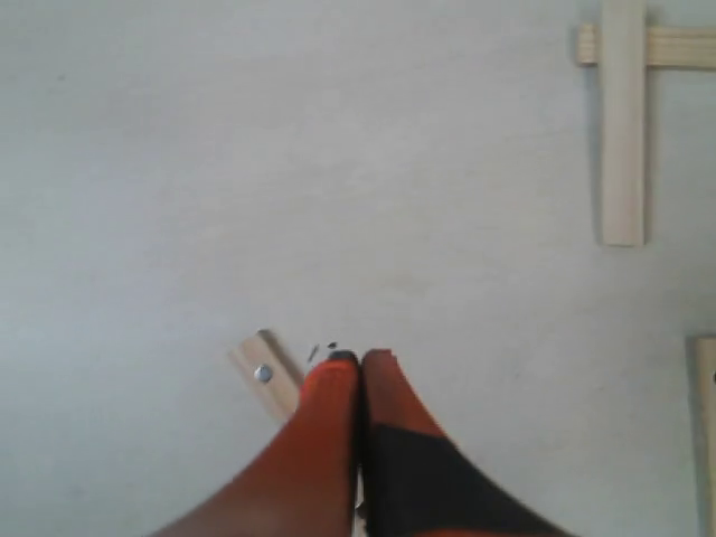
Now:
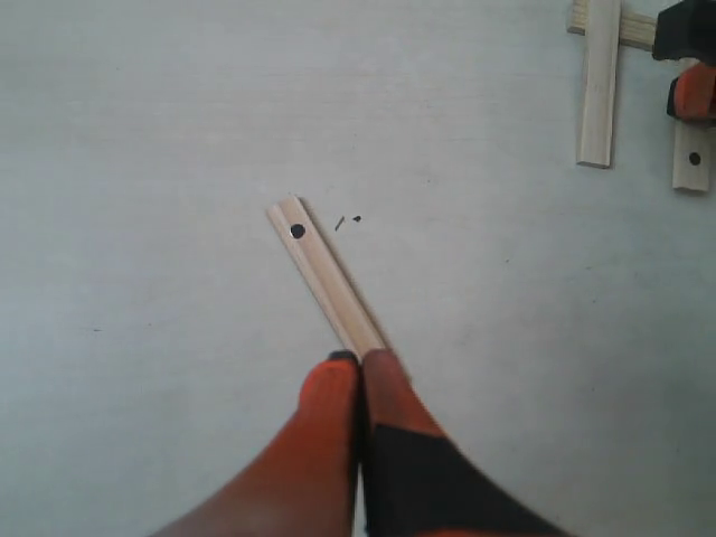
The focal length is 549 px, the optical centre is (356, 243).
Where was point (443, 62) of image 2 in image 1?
[419, 139]
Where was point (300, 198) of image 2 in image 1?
[265, 332]
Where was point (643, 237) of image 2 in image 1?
[691, 328]
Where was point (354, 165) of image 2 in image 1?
[321, 284]
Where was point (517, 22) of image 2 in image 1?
[511, 68]
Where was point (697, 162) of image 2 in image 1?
out of view
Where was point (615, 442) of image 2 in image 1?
out of view
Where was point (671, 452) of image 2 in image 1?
out of view
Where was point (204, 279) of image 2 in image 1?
[172, 436]
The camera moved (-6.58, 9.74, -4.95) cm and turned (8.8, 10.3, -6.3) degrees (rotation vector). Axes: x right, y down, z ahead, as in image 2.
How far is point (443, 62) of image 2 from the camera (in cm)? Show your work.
Match in image 1: (419, 139)
Lens distortion: small
With the camera's turn undone = (419, 139) rotated by (-8.8, -10.3, 6.3) degrees = (326, 227)
Disparity in y = 227 - 62 = 165 px
Pixels from centre = 227 - 243 = -16 px
Depth = (focal length · move down - pixels from centre · move ahead) / disparity = (549 · 9.74 - (-16) · (-4.95)) / 165 = (5347.26 - 79.2) / 165 = 5268.06 / 165 = 31.9 cm
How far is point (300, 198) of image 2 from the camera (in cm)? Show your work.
Match in image 1: (265, 332)
Lens distortion: small
With the camera's turn undone = (265, 332) rotated by (-8.8, -10.3, 6.3) degrees = (139, 411)
Disparity in y = 411 - 198 = 213 px
Pixels from centre = 411 - 243 = 168 px
Depth = (focal length · move down - pixels from centre · move ahead) / disparity = (549 · 9.74 - 168 · (-4.95)) / 213 = (5347.26 - (-831.6)) / 213 = 6178.86 / 213 = 29.0 cm
